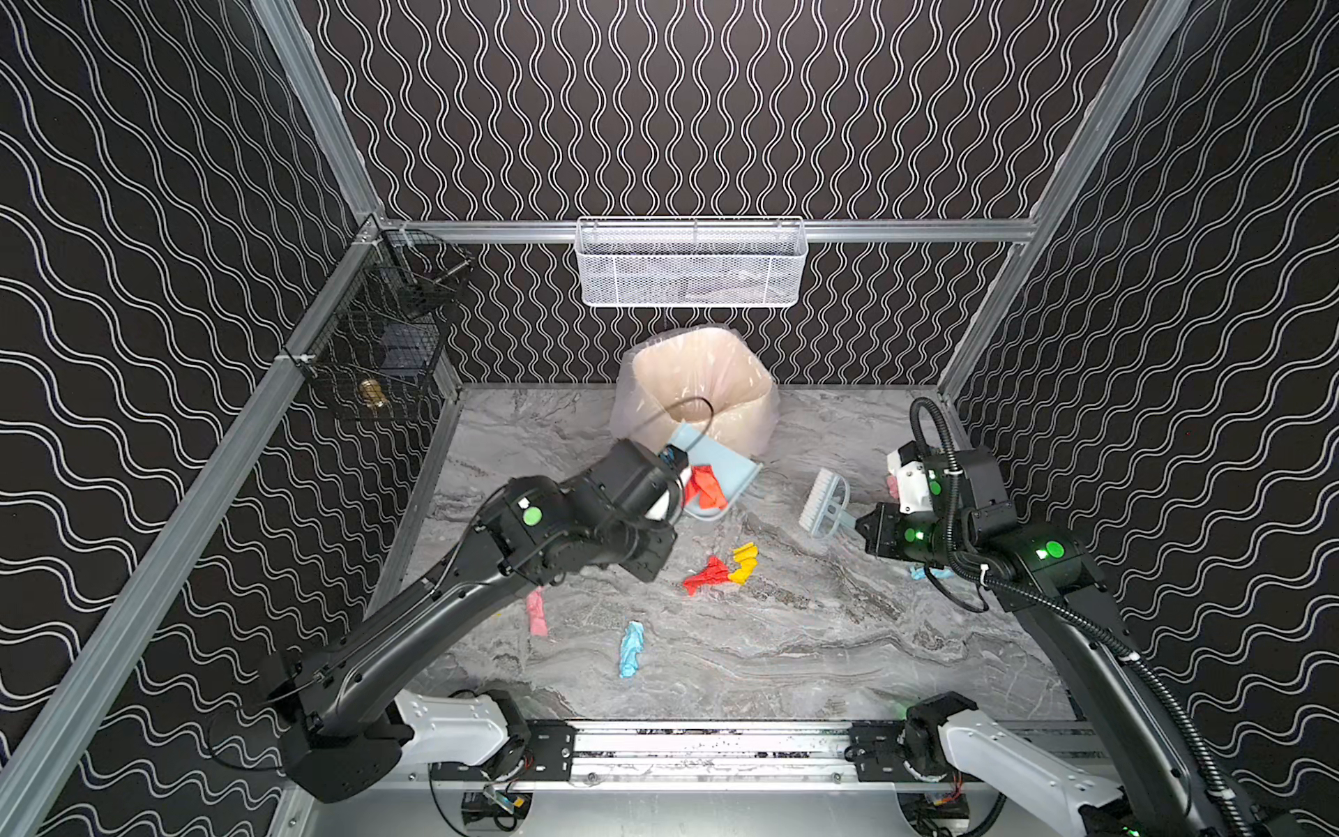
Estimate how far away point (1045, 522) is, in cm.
48.8
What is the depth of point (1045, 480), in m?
0.922
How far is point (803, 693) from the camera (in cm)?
81.6
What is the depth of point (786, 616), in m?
0.892
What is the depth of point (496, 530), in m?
0.427
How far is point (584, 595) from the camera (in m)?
0.917
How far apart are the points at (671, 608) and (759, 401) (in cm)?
38.6
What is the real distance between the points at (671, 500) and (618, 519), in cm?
5.3
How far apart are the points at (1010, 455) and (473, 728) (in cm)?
104.8
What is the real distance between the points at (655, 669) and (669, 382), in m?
0.504
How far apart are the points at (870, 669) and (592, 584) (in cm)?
48.3
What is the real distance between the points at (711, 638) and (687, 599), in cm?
7.8
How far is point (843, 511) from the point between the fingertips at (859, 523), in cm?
4.0
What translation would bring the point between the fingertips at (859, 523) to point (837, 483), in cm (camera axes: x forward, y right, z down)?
7.0, -0.8, -5.1
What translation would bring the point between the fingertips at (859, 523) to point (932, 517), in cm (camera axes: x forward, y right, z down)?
-13.5, 3.4, -2.8
